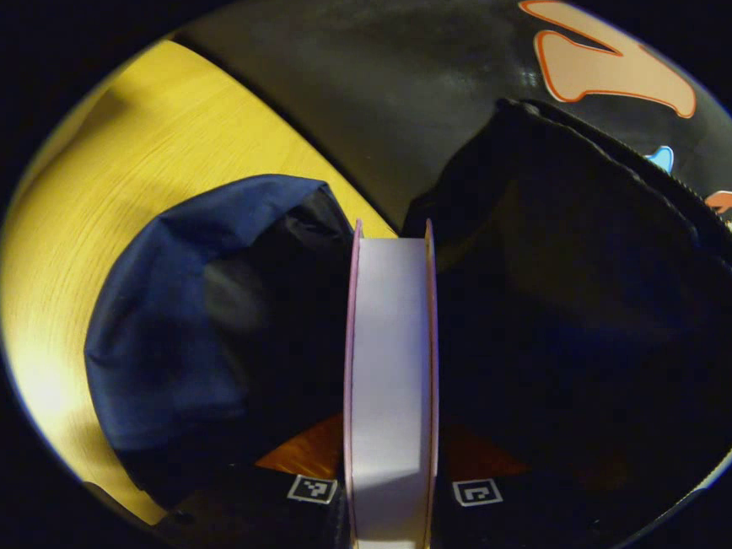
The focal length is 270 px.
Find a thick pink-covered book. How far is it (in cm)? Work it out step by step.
Location: (390, 362)
Edge pixels: (344, 390), (438, 390)
Apparent span = 438 - 344 = 94 px
Physical span ≈ 3.7 cm
Depth = focal length * physical span / apparent span = 270 * 3.7 / 94 = 10.6 cm
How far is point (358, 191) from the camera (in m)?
0.44
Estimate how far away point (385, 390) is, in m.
0.10
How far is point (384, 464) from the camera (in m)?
0.09
